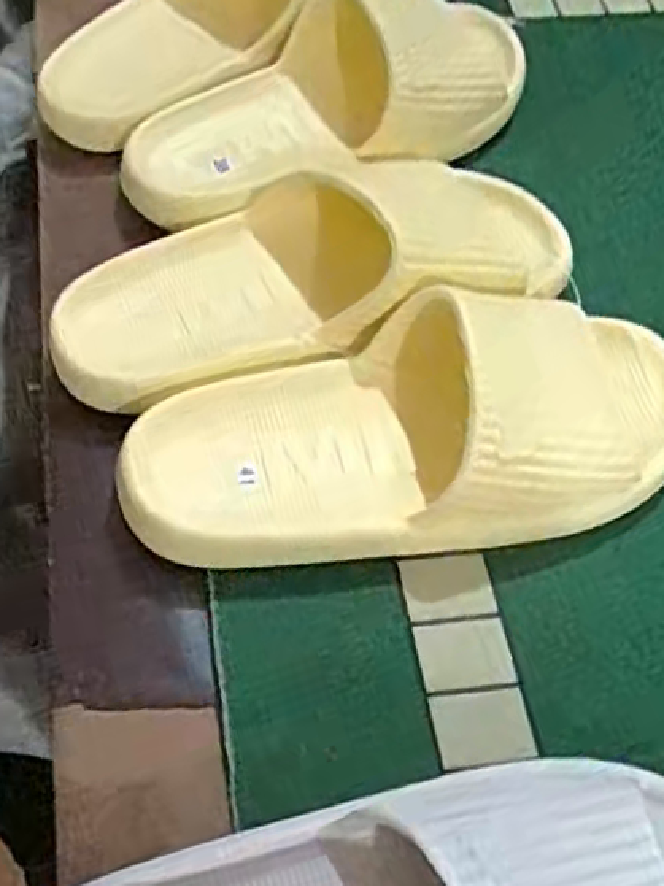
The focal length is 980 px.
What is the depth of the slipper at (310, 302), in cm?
46.7
